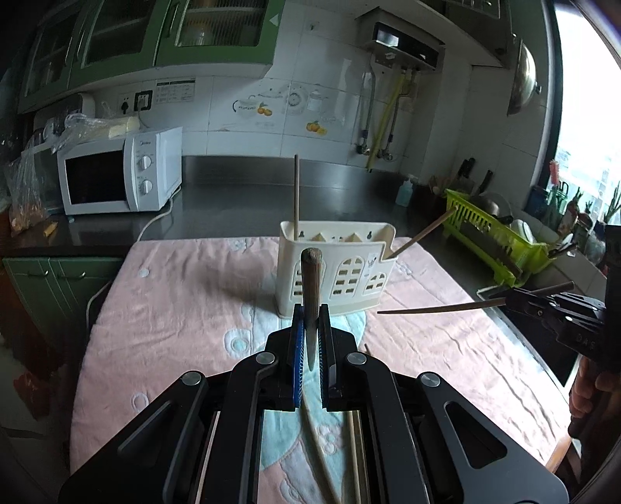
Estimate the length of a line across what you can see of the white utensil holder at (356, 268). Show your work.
Physical span: about 15.5 cm
Opposite edges: (335, 314), (336, 221)
Span in the image = sqrt((336 - 335)^2 + (314 - 221)^2) = 93 px
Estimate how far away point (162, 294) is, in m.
0.357
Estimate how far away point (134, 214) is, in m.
0.602
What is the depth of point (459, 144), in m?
1.015
